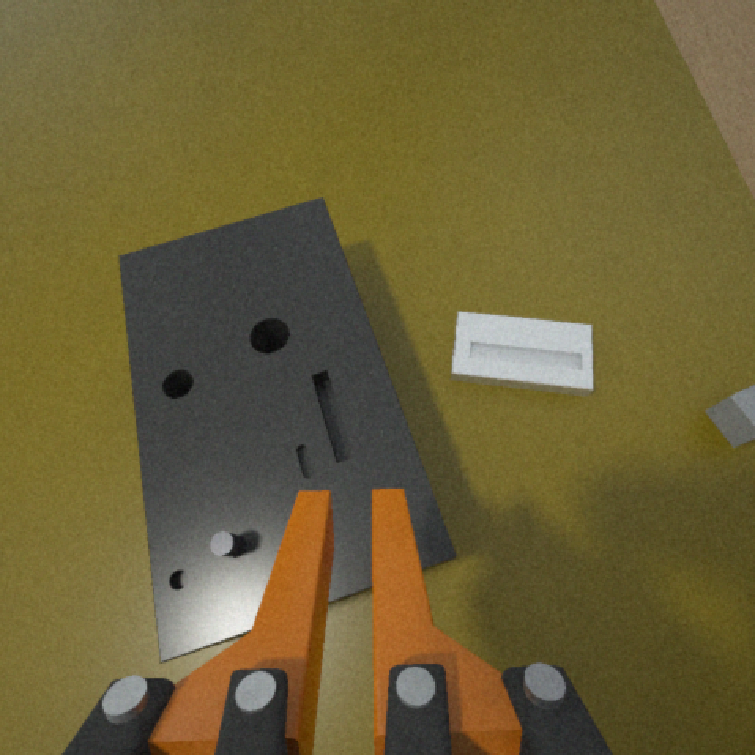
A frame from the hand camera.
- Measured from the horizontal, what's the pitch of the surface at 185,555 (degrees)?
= 0
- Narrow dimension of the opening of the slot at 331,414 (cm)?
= 0.7
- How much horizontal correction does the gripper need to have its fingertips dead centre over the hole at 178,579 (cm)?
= 7.0
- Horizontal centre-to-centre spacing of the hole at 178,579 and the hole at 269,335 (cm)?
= 10.0
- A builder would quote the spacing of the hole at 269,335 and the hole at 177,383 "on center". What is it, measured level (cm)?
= 4.3
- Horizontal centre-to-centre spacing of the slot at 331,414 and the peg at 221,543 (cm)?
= 5.9
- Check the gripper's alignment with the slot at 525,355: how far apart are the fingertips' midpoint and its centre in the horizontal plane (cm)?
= 12.1
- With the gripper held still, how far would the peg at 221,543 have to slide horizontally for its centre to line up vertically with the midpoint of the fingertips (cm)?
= 4.9
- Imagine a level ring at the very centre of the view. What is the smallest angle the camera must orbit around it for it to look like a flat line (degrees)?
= 65
